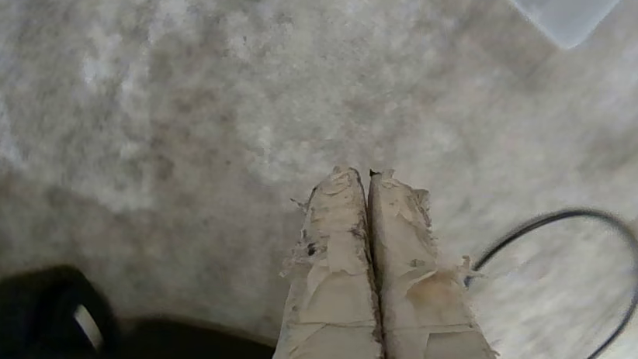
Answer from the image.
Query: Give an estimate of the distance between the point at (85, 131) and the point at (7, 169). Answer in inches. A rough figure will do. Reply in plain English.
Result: Just about 4 in.
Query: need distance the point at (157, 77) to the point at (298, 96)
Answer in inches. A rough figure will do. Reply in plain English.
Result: Around 5 in.
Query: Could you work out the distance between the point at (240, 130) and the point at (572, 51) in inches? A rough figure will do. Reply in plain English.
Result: 12 in
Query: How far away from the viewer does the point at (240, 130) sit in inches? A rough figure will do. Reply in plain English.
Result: Close to 19 in.
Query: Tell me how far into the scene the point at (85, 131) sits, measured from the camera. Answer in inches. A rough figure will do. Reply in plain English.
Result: 19 in.
